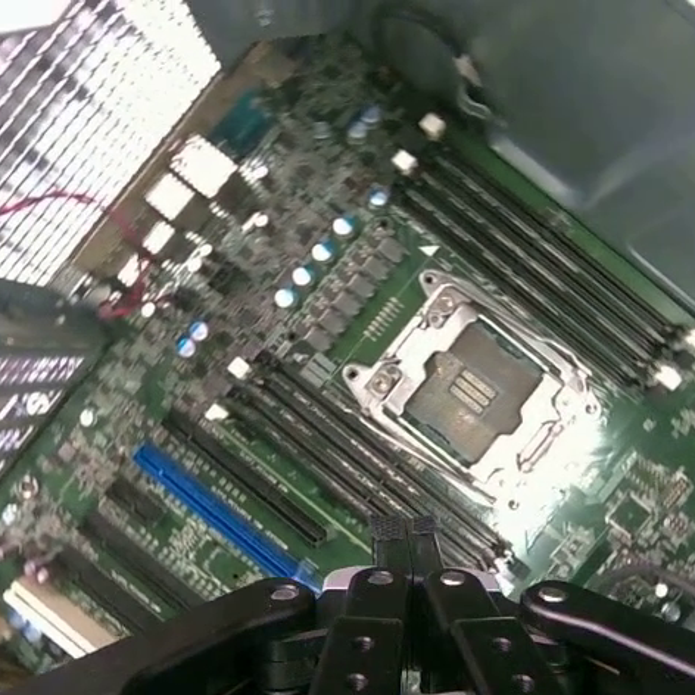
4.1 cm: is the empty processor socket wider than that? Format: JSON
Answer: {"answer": true}
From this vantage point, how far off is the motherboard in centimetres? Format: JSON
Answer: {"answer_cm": 26.1}
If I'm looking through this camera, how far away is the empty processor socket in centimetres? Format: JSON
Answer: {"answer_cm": 26.4}
